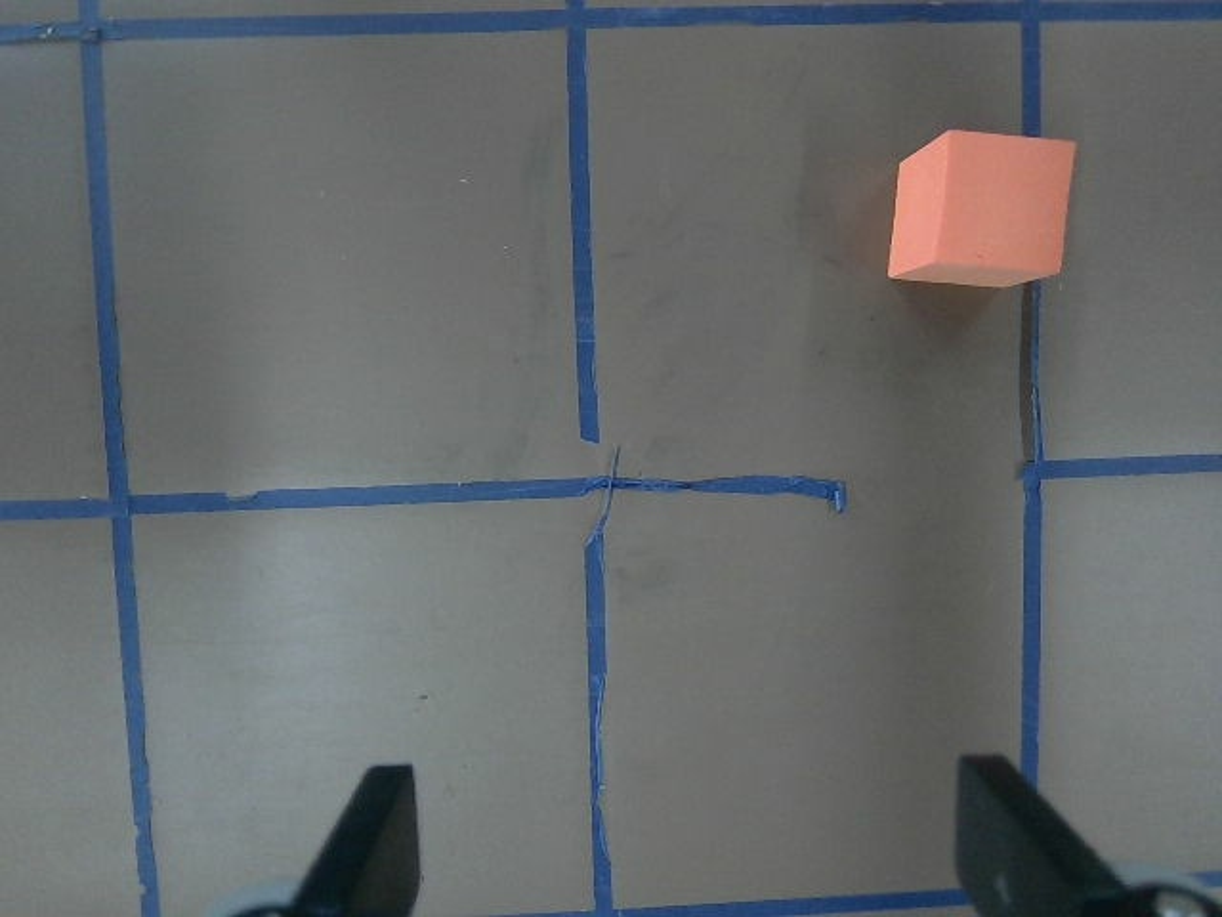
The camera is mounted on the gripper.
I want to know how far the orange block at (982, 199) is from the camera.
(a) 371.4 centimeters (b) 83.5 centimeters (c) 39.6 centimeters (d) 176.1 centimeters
c
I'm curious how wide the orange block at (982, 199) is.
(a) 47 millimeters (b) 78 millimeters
b
